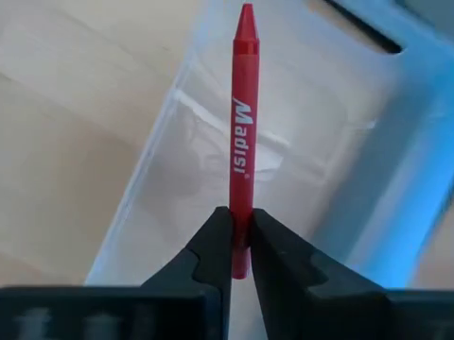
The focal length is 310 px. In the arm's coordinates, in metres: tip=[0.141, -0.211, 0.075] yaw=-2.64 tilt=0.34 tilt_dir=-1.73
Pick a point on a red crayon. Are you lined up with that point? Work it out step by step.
Red crayon: pixel (243, 112)
Where the gripper would land: (192, 184)
Gap right in the image: about -0.004 m
Gap up in the image: about 0.036 m
Image right, in the arm's axes = (cos(yaw), sin(yaw)) = (cos(-2.64), sin(-2.64)) = (-0.877, -0.481)
Image up, in the arm's axes = (-sin(yaw), cos(yaw)) = (0.481, -0.877)
Move = gap right * image right + gap up * image up = -0.004 * (-0.877, -0.481) + 0.036 * (0.481, -0.877) = (0.021, -0.030) m
Goal = tip + move = (0.141, -0.211) + (0.021, -0.030) = (0.162, -0.241) m
Length of the move = sqrt(0.021^2 + (-0.030)^2) = 0.037 m
Lined up (within 0.02 m)? 0.037 >= 0.02, so no
